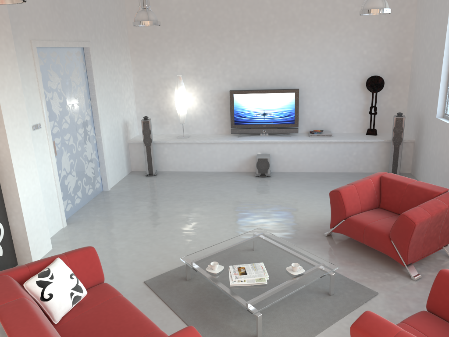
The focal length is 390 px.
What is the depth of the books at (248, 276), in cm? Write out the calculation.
Opposite edges: (229, 277), (267, 273)
Actual size ≈ 36.9 cm
Size in pixels = √((267 − 229)² + (277 − 273)²) = 38 px
Depth = focal length × actual size / size in pixels = 390 × 36.9 / 38 = 378.7 cm
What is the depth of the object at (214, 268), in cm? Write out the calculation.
Opposite edges: (208, 265), (219, 273)
Actual size ≈ 13.9 cm
Size in pixels = √((219 − 208)² + (273 − 265)²) = 14 px
Depth = focal length × actual size / size in pixels = 390 × 13.9 / 14 = 387.2 cm
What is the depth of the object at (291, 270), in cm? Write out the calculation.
Opposite edges: (286, 269), (304, 269)
Actual size ≈ 17.6 cm
Size in pixels = 304 − 286 = 18 px
Depth = focal length × actual size / size in pixels = 390 × 17.6 / 18 = 381.3 cm
